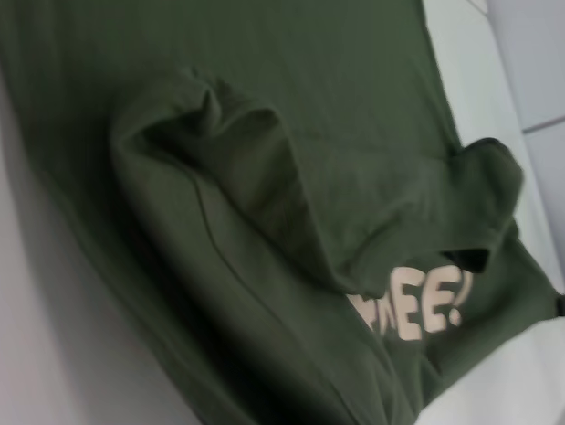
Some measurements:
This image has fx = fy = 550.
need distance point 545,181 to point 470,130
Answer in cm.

I get 29.1 centimeters.

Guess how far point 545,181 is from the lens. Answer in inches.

Somewhere near 35.5 inches.

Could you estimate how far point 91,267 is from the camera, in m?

That's 0.210 meters.

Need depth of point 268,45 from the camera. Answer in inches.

14.4 inches or so.

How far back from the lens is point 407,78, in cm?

I'd say 54.2 centimeters.

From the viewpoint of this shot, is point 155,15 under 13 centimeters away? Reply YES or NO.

NO

